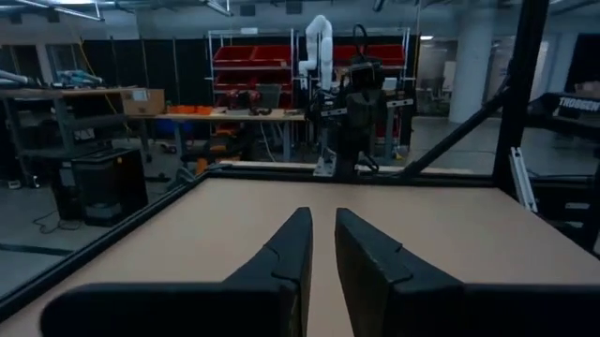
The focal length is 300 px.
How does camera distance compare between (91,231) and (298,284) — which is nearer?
(298,284)

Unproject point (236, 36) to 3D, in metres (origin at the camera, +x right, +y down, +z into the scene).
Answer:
(-0.839, -1.726, 3.862)

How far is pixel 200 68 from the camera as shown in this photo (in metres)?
3.840

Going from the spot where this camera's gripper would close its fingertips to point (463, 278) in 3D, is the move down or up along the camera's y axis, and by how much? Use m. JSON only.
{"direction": "down", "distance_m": 0.125}

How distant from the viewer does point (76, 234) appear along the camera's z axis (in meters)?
2.311

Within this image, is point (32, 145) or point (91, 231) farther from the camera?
point (32, 145)

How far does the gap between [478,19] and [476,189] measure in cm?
444.3

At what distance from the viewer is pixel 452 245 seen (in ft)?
1.587

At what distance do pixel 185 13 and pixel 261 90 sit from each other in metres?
2.228

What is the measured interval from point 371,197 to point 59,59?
16.626ft

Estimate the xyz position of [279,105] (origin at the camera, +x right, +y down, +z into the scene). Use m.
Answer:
(-0.255, -0.754, 3.440)

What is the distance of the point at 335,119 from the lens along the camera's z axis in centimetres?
60.2

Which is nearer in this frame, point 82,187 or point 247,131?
point 82,187

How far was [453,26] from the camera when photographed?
13.802 feet

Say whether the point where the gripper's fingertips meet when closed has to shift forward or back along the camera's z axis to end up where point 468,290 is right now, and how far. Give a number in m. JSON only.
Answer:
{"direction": "back", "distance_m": 0.073}

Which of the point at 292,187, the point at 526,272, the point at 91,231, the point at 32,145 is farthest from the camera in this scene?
the point at 32,145

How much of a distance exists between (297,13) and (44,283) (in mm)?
4607

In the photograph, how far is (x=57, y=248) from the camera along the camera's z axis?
2.119 meters

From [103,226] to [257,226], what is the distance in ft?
8.098

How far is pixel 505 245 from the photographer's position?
0.482 meters

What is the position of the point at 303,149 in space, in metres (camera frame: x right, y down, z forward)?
(0.011, -0.260, 3.515)

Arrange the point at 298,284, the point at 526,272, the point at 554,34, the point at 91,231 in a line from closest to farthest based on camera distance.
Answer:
1. the point at 298,284
2. the point at 526,272
3. the point at 91,231
4. the point at 554,34

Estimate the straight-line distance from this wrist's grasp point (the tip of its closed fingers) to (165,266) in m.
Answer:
0.403

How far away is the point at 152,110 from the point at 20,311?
300.6 cm

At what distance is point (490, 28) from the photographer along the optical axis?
160.92 inches

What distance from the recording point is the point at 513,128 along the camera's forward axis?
0.695m

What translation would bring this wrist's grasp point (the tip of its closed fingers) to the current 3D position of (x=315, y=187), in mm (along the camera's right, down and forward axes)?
(22, 20, 641)
